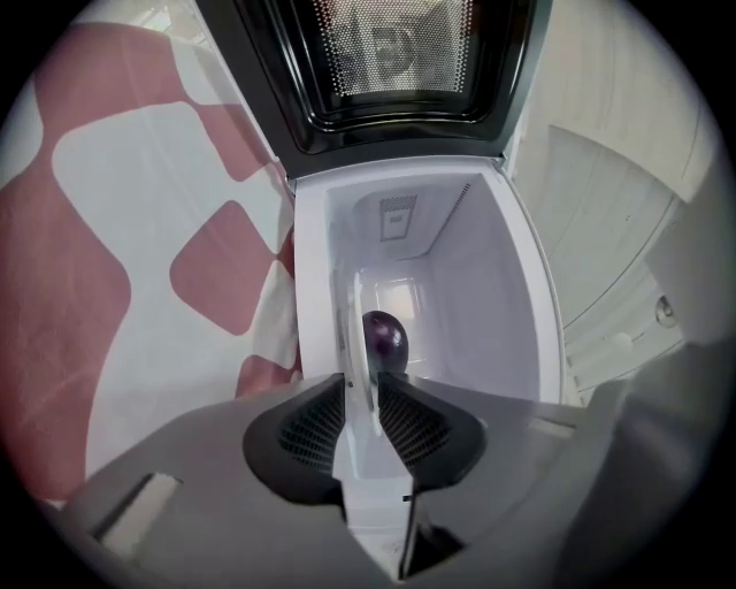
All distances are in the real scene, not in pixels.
If I drew a straight line from point (260, 220) to point (480, 374), how long would it be?
=> Straight line: 330mm.
Say which is nearer to the lens: point (458, 377) or point (329, 176).
=> Point (329, 176) sits closer.
Find the depth of point (291, 244).
=> Estimated at 180mm.
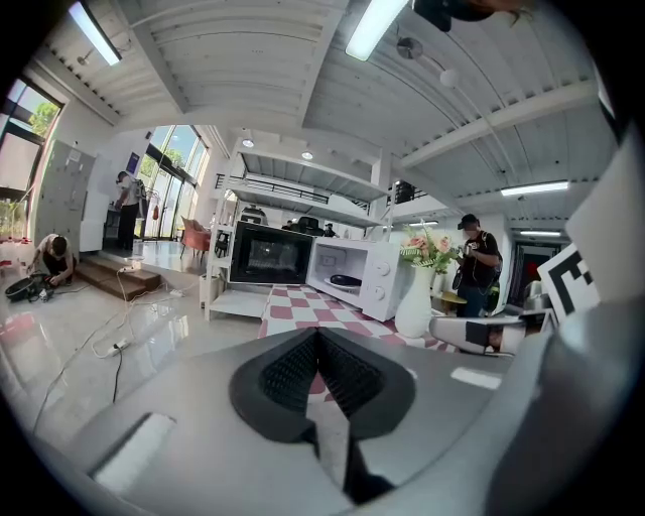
If I drew a straight line from point (305, 124) to the microwave at pixel (353, 278), how long would it be?
=> Straight line: 2488mm.
Say which is nearer to the lens: the microwave at pixel (353, 278) or point (300, 351).
=> Point (300, 351) sits closer.
Find the depth of point (425, 166).
=> Estimated at 2341mm.
